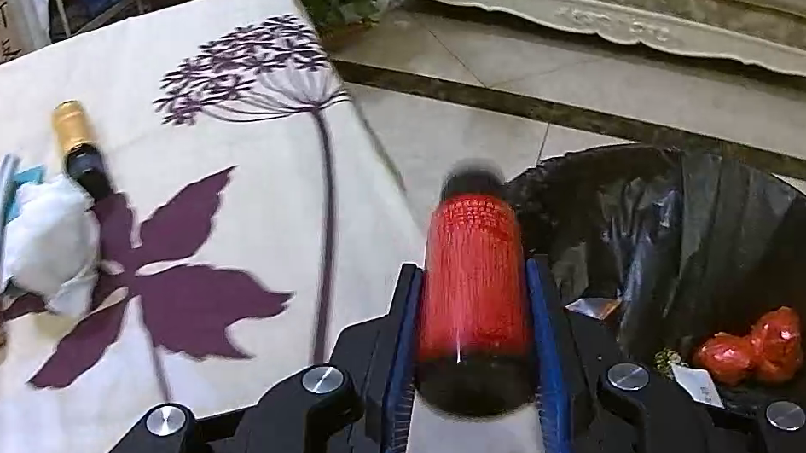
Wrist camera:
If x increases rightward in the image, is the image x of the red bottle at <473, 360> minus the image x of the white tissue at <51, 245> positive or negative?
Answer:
positive
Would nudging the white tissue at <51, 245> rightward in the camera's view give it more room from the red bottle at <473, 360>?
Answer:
no
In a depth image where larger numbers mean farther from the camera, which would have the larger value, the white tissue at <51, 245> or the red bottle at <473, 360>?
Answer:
the white tissue
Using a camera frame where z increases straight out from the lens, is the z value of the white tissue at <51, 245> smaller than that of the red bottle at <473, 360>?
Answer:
no
